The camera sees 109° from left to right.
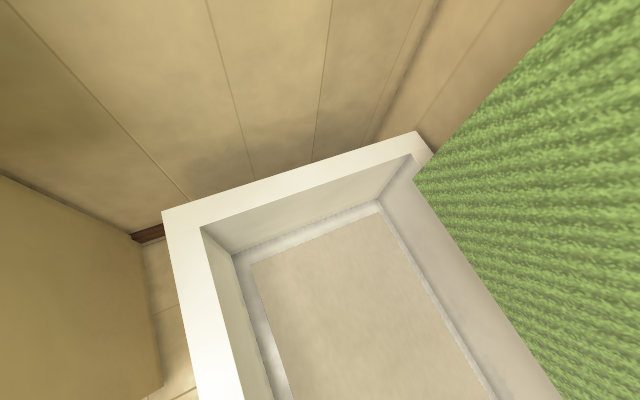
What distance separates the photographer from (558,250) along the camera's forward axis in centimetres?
46.7

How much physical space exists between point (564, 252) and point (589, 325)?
0.16 m

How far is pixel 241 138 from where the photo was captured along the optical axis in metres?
0.85

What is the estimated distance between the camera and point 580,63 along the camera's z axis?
0.35 meters

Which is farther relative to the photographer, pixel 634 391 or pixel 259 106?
pixel 259 106

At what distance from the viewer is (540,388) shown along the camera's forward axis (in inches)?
28.24

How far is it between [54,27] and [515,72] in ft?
2.79

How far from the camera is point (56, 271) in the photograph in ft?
2.10

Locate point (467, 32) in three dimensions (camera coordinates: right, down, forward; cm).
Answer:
(42.7, -48.5, 66.8)

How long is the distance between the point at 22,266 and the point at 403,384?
1.17 metres

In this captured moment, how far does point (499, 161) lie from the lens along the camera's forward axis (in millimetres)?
513

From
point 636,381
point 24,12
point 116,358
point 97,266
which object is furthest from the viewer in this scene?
point 97,266

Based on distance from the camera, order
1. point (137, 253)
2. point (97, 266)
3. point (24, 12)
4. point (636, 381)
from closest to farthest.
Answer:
point (24, 12) < point (636, 381) < point (97, 266) < point (137, 253)

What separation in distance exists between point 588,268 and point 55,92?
1.14 metres

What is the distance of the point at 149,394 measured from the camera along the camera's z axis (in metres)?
0.82

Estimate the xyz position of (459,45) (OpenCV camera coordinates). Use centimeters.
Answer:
(42.3, -46.8, 70.0)

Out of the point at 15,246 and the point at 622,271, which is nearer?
the point at 622,271

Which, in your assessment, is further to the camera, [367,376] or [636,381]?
[367,376]

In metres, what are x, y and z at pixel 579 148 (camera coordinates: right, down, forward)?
(0.437, -0.087, 0.388)

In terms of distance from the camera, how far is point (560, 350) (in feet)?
1.74

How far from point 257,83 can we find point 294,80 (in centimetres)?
11.9

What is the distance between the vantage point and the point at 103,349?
2.291 ft

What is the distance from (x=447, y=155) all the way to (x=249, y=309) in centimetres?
91.1
